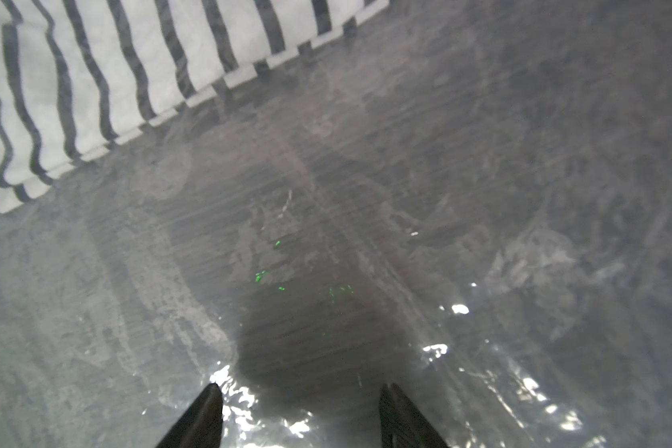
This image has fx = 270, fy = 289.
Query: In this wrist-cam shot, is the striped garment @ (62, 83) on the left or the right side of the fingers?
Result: left
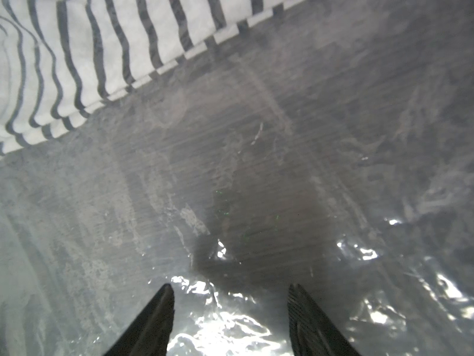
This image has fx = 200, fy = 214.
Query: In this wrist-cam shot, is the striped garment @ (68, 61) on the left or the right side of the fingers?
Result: left
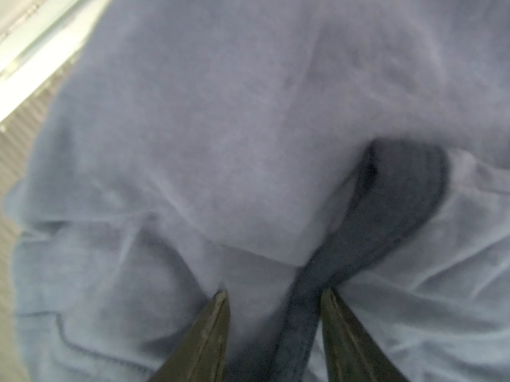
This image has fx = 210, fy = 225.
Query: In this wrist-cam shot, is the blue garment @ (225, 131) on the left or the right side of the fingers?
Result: left
